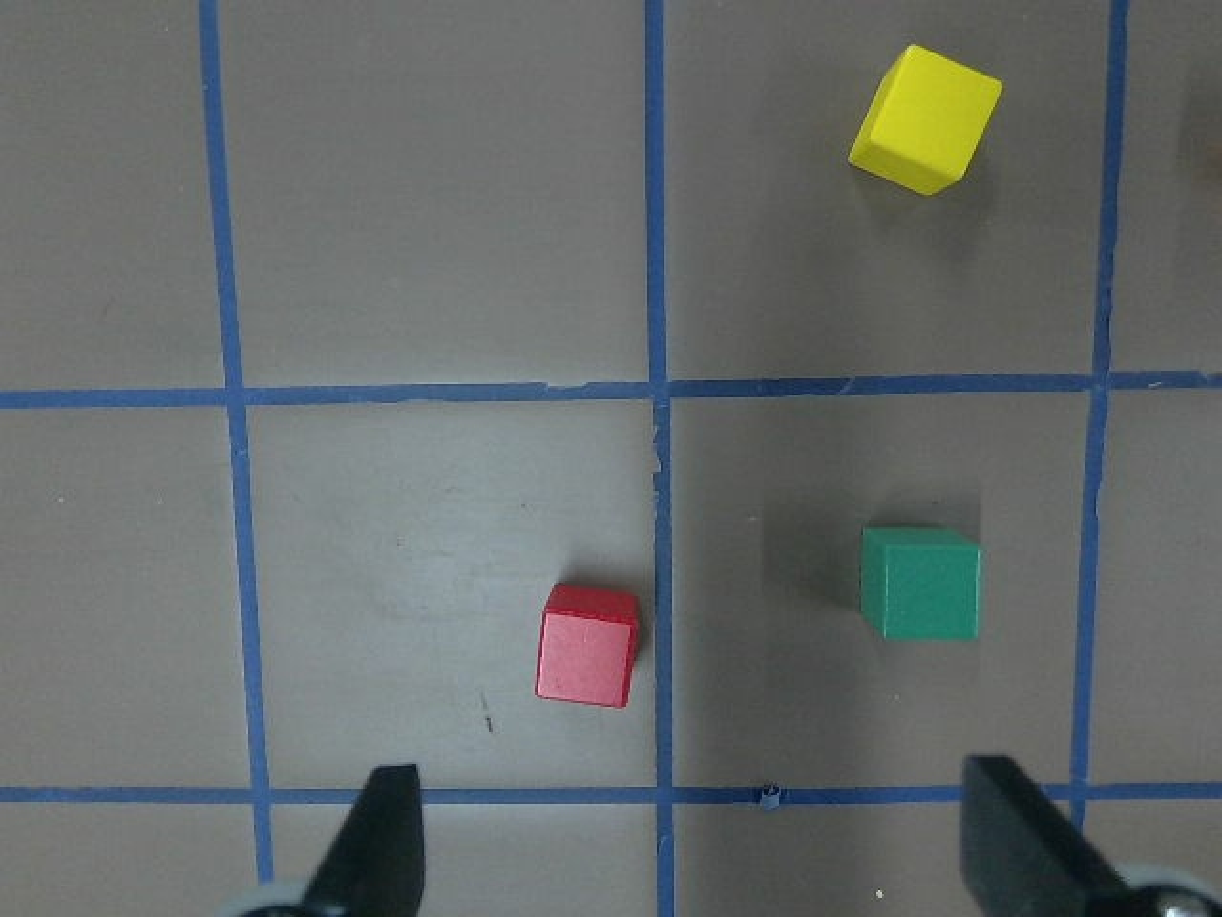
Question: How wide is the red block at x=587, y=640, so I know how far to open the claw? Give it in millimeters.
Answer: 50 mm

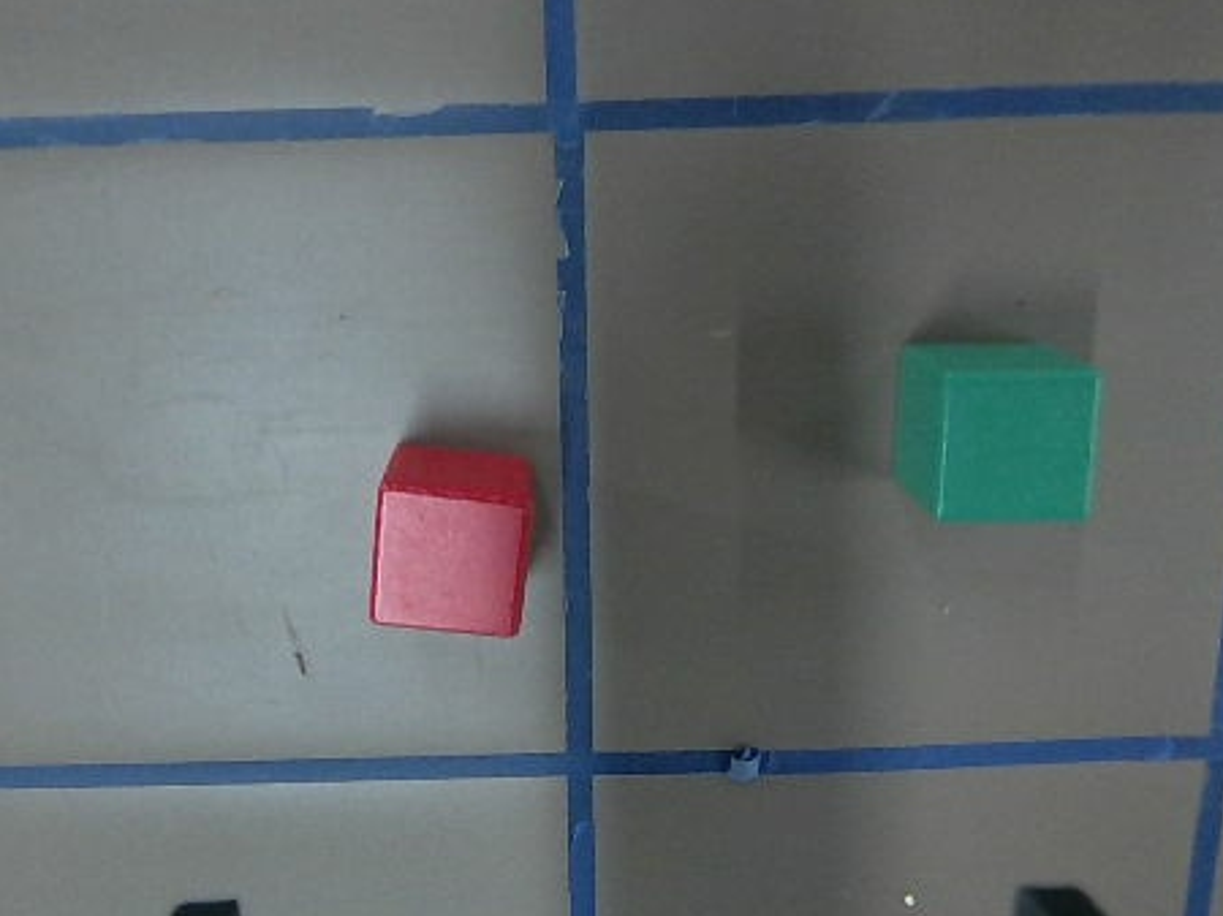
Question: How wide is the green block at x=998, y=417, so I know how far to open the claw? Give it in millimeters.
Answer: 62 mm

